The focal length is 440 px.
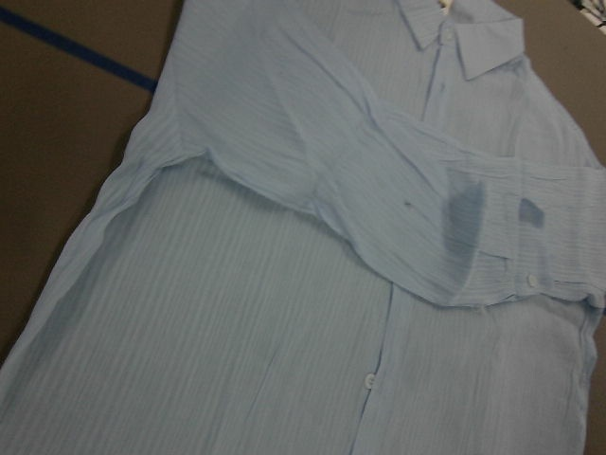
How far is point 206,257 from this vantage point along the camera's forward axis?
0.318 meters

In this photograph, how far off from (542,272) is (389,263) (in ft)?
0.669

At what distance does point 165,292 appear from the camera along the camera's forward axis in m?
0.301

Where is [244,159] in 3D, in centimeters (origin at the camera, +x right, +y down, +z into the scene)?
(-4.5, -5.4, 33.7)

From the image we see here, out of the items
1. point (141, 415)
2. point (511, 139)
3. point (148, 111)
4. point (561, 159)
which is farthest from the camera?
point (561, 159)

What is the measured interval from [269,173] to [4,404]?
0.224 metres

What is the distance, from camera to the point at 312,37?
1.270 ft

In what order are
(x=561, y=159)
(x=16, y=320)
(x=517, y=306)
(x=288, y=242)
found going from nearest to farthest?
(x=16, y=320), (x=288, y=242), (x=517, y=306), (x=561, y=159)

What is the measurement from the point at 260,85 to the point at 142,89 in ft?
0.304

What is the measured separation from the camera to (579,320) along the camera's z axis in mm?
506

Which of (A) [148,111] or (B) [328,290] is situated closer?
(A) [148,111]

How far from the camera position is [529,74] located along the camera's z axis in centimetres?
52.6

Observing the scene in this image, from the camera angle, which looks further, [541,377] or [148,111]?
[541,377]

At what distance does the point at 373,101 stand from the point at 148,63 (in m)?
0.198

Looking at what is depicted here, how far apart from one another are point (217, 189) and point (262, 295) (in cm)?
8.7

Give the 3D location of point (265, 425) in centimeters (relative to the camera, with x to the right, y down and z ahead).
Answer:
(-2.8, 14.2, 32.1)

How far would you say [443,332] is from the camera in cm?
41.2

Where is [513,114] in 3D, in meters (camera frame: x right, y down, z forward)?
(0.239, -0.132, 0.501)

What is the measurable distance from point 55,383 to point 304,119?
0.259 metres

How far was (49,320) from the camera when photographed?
0.269 metres

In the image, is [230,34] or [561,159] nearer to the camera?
[230,34]

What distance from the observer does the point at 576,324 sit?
50.2 centimetres

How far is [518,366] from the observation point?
0.452m
